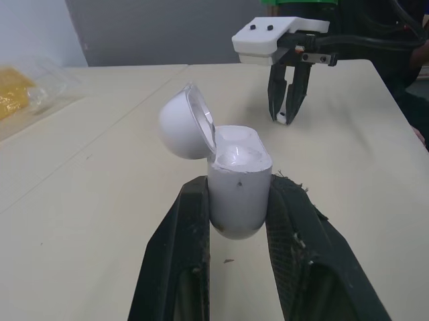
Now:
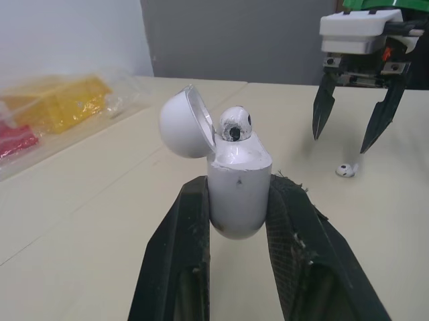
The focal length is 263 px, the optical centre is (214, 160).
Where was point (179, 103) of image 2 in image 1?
moved
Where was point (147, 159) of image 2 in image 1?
[79, 154]
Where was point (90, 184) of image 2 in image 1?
[9, 190]
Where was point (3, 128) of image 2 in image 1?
out of view
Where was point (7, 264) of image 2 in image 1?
out of view
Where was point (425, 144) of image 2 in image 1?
[358, 108]
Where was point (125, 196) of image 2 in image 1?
[51, 197]
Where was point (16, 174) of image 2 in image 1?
out of view
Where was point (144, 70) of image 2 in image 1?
[76, 61]
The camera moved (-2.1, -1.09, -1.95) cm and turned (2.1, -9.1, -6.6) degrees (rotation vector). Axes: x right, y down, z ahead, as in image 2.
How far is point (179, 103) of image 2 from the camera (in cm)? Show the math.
Match in image 1: it moved, so can't triangulate
Depth by eye ≈ 7.6 cm
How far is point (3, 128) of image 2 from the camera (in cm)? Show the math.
Match in image 1: out of view, so can't triangulate
Depth by eye ≈ 41.8 cm
